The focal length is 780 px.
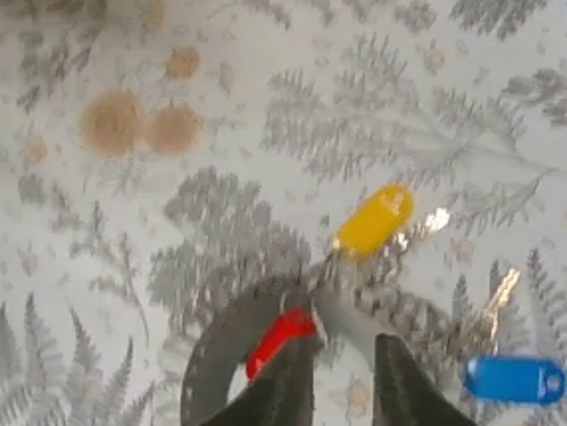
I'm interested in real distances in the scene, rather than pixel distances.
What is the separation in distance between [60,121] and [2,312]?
0.117 m

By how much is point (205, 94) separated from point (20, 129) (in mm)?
122

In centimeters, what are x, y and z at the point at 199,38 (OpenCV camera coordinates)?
(-4.7, -9.9, 45.4)

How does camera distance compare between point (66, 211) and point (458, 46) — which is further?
point (66, 211)

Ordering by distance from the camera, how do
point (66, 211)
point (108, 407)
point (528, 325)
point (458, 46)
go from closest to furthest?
point (528, 325) < point (458, 46) < point (108, 407) < point (66, 211)

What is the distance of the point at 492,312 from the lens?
371mm

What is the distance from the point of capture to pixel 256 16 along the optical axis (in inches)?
17.43

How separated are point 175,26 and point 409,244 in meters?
0.189

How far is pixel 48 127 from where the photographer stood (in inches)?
18.89

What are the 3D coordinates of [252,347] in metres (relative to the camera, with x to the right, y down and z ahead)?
(-0.016, 0.071, 0.410)

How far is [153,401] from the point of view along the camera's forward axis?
427 mm

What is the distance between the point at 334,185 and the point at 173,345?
0.124 meters

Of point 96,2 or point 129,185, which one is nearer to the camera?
point 129,185

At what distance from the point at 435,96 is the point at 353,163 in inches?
2.14

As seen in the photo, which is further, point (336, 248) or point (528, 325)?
point (336, 248)

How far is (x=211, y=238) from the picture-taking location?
431 millimetres

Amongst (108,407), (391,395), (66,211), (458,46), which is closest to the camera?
(391,395)

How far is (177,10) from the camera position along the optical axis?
1.516ft

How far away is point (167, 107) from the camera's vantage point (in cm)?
45.4

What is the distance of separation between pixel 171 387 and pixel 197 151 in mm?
130

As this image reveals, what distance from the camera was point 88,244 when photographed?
1.500 ft

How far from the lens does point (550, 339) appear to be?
36.0cm

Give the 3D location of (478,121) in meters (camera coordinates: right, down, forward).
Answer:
(0.099, -0.046, 0.389)
